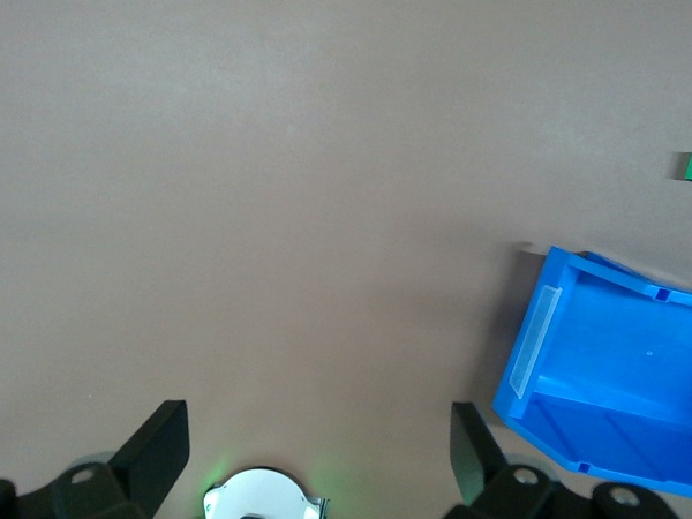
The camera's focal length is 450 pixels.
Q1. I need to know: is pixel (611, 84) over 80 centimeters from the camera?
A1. No

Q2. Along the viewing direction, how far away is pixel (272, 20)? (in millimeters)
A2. Approx. 553 millimeters

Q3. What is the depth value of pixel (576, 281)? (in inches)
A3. Approx. 22 inches

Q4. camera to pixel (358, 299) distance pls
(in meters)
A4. Approx. 0.64 meters

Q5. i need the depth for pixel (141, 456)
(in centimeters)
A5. Approx. 12 centimeters

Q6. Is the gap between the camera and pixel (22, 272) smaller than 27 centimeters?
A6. No

